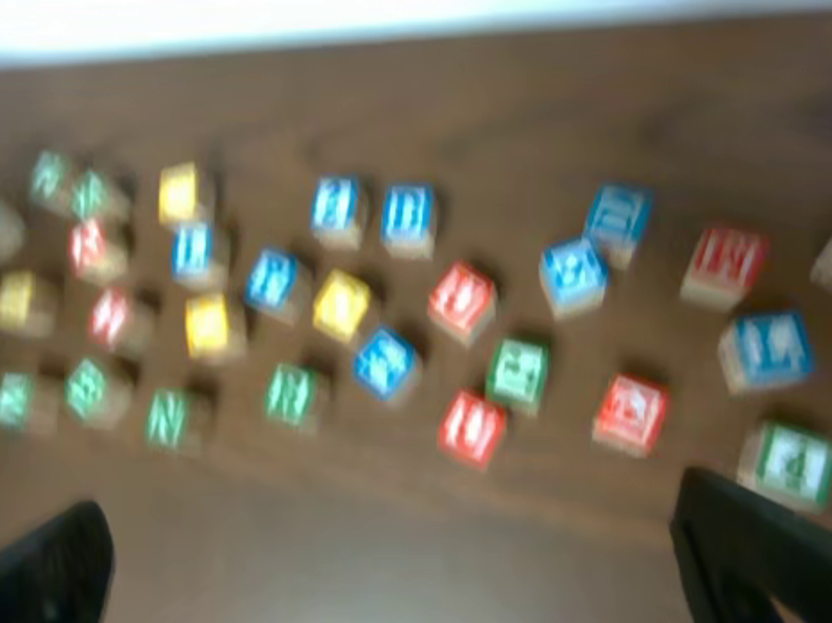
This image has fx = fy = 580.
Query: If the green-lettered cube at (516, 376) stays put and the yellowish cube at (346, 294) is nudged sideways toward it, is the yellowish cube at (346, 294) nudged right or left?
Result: Right.
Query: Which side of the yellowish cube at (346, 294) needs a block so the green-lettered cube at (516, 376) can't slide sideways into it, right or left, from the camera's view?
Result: Right.
